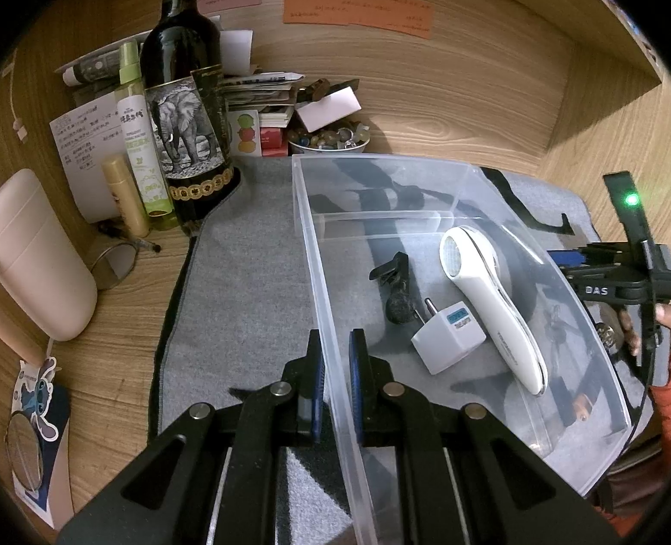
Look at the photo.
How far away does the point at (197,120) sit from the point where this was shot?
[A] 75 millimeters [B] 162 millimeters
B
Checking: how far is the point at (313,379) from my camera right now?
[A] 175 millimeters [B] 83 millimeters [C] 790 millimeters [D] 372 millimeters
B
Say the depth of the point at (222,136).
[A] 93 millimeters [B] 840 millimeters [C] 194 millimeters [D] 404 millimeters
C
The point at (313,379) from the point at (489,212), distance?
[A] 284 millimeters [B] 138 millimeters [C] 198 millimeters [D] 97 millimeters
C
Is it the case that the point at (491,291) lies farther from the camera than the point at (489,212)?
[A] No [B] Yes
A
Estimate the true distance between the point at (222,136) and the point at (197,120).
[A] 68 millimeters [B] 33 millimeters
B
